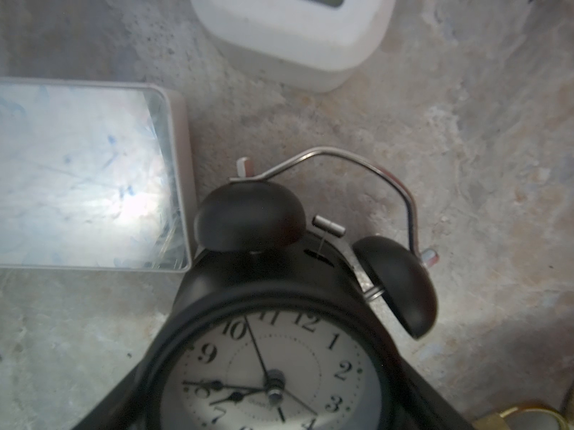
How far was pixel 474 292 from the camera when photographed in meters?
0.118

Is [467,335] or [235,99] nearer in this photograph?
[235,99]

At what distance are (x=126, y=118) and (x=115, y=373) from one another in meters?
0.121

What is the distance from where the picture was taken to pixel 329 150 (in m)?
0.101

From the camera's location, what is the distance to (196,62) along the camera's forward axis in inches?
3.56

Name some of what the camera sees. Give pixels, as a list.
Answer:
- black twin-bell alarm clock (275,334)

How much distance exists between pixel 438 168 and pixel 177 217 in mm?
107

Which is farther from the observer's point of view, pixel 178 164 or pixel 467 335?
pixel 467 335

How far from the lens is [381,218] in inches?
4.26

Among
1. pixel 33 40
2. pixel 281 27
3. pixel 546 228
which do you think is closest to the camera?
pixel 281 27

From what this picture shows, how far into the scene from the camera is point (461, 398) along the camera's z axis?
13.4cm

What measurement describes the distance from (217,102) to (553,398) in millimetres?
225

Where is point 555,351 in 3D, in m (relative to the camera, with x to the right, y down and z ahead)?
(0.140, 0.067, 0.129)

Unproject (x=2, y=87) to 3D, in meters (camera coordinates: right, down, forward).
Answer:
(-0.080, -0.034, 0.066)

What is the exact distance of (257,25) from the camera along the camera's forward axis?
0.210 ft

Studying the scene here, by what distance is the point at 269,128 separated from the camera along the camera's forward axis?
0.319 ft

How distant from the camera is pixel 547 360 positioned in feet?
0.426

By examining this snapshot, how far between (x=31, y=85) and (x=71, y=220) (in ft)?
0.128
